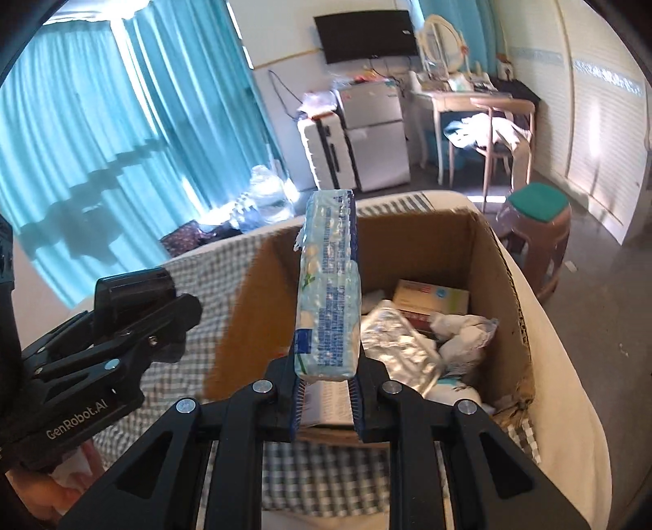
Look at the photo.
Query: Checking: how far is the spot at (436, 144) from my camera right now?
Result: approx. 1.633 metres
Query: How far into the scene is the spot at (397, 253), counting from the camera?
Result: approx. 0.312 metres
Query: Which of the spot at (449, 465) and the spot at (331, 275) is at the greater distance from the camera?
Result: the spot at (331, 275)
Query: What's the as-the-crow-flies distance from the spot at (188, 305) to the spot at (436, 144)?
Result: approx. 2.053 metres
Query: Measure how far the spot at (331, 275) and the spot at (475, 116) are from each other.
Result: approx. 1.685 metres
